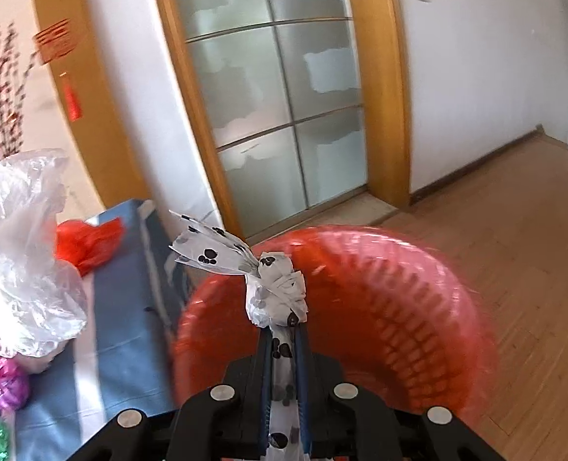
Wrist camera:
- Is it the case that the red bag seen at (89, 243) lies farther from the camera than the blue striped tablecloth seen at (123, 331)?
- Yes.
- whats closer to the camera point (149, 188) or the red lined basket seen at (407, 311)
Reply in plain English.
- In this photo, of point (149, 188) and the red lined basket seen at (407, 311), the one closer to the camera is the red lined basket seen at (407, 311).
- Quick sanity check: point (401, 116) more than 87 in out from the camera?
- No.
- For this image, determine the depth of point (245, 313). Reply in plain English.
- In this image, the depth of point (245, 313) is roughly 0.323 m.
